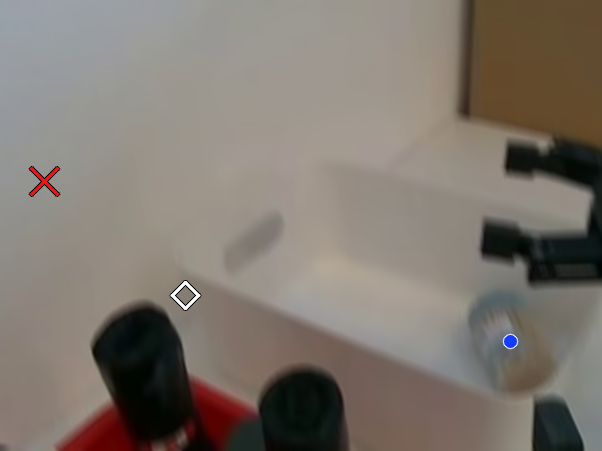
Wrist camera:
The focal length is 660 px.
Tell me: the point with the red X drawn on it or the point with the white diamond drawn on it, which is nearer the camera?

the point with the red X drawn on it

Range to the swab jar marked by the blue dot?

approximately 49.0 cm

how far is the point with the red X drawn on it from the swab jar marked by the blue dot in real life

approximately 35.5 cm

